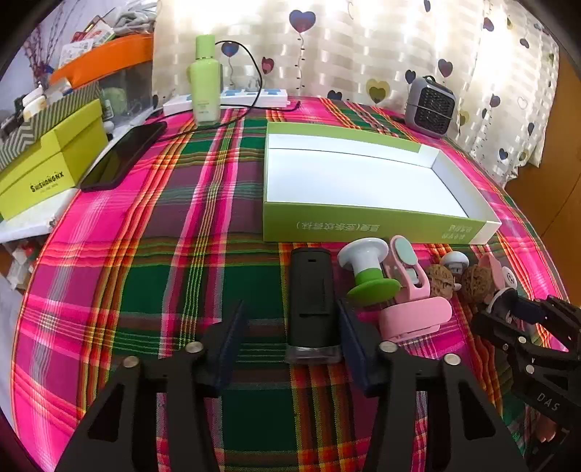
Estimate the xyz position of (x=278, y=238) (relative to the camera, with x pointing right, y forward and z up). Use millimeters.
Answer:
(-8, 153, 6)

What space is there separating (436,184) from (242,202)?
24.3cm

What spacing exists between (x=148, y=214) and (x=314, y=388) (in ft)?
0.604

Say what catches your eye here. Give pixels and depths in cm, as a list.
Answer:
- pink clip (410,297): 11.8 cm
- dark phone (123,155): 21.6 cm
- green bottle (204,80): 23.8 cm
- power strip (225,99): 34.3 cm

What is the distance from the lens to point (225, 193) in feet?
0.610

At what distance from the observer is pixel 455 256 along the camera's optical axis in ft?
0.451

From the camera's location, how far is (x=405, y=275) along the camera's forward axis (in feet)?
0.411

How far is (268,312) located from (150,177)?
0.195 metres

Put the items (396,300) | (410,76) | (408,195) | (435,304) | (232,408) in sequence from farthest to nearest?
(410,76)
(408,195)
(396,300)
(435,304)
(232,408)

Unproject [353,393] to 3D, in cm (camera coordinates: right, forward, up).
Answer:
(3.3, 9.7, -7.8)

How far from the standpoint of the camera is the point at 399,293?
0.420 feet

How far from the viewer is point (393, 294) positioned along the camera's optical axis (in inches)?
4.73

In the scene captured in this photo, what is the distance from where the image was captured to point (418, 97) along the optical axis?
33.3 cm

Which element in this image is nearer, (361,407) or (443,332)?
(361,407)

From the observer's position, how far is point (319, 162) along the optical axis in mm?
232

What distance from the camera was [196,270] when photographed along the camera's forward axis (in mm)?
138

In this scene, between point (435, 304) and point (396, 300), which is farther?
point (396, 300)

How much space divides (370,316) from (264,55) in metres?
0.581
